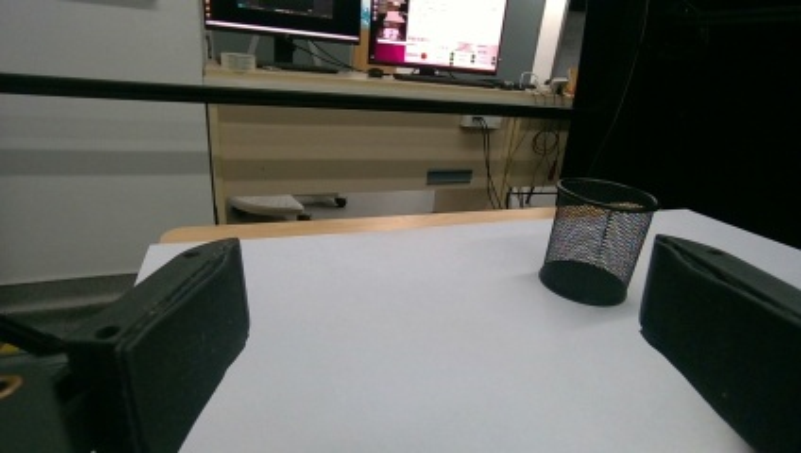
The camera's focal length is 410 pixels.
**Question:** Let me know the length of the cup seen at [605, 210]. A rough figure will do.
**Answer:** The longest side of the cup seen at [605, 210] is approximately 5 inches.

